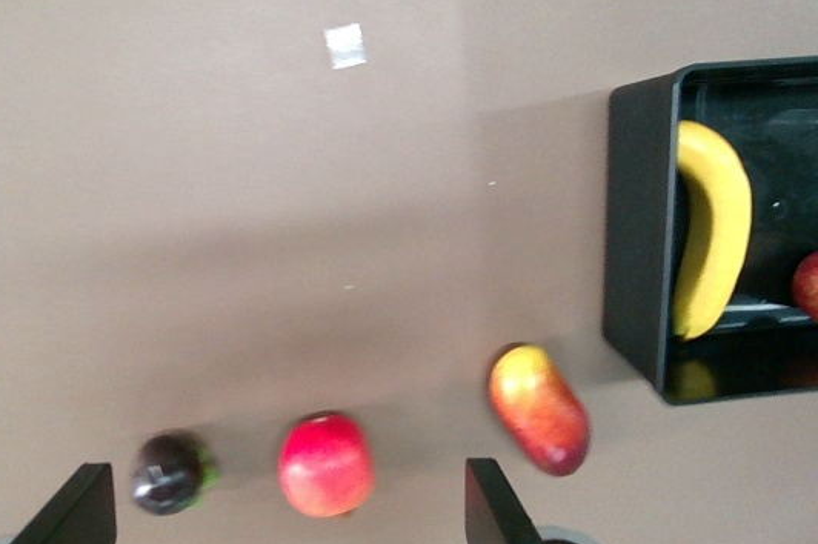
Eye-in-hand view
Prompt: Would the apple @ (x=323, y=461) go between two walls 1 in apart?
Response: no

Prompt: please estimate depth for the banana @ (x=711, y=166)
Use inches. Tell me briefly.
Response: Relative to the camera, the banana @ (x=711, y=166) sits at a depth of 17.9 in.

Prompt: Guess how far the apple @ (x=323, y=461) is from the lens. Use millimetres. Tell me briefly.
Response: Looking through the camera, the apple @ (x=323, y=461) is about 461 mm away.

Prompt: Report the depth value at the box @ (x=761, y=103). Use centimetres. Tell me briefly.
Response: From the viewpoint of this photo, the box @ (x=761, y=103) is 49.0 cm away.

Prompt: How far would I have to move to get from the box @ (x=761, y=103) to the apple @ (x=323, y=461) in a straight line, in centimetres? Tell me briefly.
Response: The segment joining the box @ (x=761, y=103) and the apple @ (x=323, y=461) has a length of 46.3 cm.

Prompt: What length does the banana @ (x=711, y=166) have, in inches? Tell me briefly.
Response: In the real world, the longest dimension of the banana @ (x=711, y=166) is about 6.5 in.

